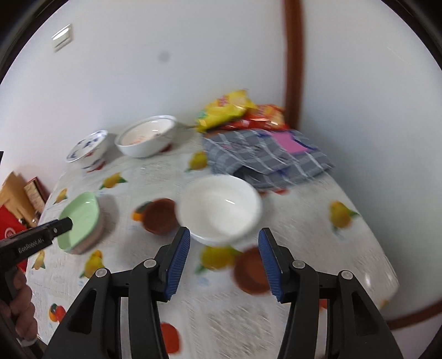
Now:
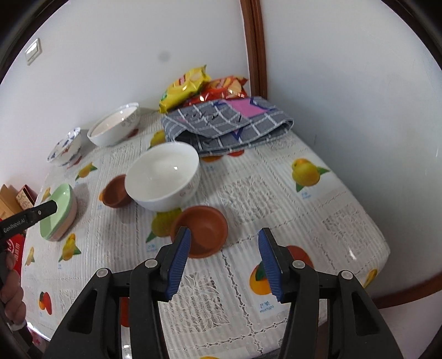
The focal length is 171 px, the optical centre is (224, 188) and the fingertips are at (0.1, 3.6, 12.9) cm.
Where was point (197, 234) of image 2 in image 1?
[251, 271]
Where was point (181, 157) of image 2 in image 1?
[237, 193]
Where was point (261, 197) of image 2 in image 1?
[304, 237]
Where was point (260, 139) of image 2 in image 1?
[305, 179]
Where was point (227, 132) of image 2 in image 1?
[276, 169]
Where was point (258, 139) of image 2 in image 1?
[302, 179]
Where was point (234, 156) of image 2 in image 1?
[278, 193]
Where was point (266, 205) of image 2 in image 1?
[308, 244]
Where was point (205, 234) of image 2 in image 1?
[258, 270]
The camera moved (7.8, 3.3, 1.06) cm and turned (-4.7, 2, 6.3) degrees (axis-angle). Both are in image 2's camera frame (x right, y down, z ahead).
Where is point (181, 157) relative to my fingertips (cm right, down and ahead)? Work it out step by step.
Match in image 1: (237, 193)
Lens distortion: small
Without the rotation = (237, 193) rotated by (4.7, -2, -6.3) degrees = (231, 178)
Parallax in x = 231 - 181 = 50 px
Pixels from centre = 231 - 224 = 7 px
Depth = (focal length × move right - pixels from centre × move ahead) / parallax = (171 × 7.8 - 7 × 1.06) / 50 = (1333.8 - 7.42) / 50 = 1326.38 / 50 = 26.5 cm
Right of the camera ≈ -6.9 cm
Down from the camera ≈ -4.9 cm
Offset = (right, down, depth) - fingertips = (-6.9, -4.9, 26.5) - (0.1, 3.6, 12.9) = (-7.0, -8.5, 13.6) cm
Would the fingertips close on that exact spot? no
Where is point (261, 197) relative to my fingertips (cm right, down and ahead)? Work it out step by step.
Match in image 1: (304, 237)
Lens distortion: too large to triangulate
Depth ≈ 25.5 cm
Right of the camera = (x - centre x) × depth / focal length = (261 - 224) × 25.5 / 171 = 5.5 cm
Down from the camera = (y - centre y) × depth / focal length = (197 - 188) × 25.5 / 171 = 1.3 cm
Offset = (right, down, depth) - fingertips = (5.5, 1.3, 25.5) - (0.1, 3.6, 12.9) = (5.4, -2.3, 12.6) cm
Would the fingertips close on that exact spot? no
